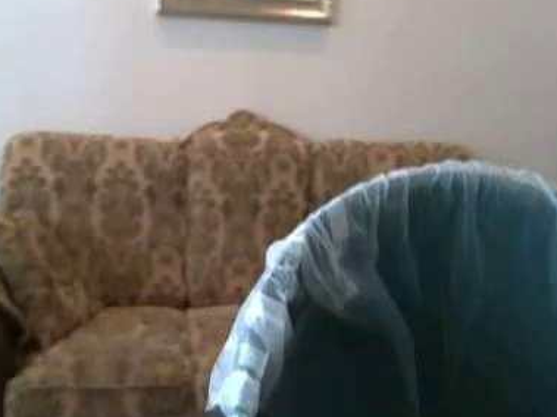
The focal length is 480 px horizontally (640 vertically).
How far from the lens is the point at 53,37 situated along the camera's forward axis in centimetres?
209.2

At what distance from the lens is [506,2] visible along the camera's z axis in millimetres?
2617

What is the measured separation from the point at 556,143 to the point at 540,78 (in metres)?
0.268

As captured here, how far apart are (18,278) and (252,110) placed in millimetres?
1268

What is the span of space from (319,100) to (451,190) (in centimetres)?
218.4

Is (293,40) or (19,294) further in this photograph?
(293,40)

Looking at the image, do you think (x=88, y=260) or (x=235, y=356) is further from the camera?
(x=88, y=260)

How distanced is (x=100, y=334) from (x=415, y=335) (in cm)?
138.5

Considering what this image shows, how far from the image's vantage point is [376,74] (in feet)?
8.115

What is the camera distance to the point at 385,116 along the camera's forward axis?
2.493 meters

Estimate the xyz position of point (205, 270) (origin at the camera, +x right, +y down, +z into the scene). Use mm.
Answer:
(-302, 192, 1942)

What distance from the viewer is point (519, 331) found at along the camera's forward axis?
0.883 ft

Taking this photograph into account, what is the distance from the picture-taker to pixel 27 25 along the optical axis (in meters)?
2.062

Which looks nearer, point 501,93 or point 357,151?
point 357,151

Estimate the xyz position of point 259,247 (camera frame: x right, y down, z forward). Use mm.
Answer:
(-81, 123, 2001)

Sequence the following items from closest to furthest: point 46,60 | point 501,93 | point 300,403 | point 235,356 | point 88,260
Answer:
point 235,356 → point 300,403 → point 88,260 → point 46,60 → point 501,93

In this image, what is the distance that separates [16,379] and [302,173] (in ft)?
4.230

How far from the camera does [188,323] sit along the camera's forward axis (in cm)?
172.8

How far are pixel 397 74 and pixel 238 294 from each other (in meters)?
1.186

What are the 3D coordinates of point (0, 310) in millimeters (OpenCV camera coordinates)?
(-807, 220, 1284)

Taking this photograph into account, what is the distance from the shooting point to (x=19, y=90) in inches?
81.20

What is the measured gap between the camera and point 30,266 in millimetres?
1413

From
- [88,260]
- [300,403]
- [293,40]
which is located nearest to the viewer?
[300,403]
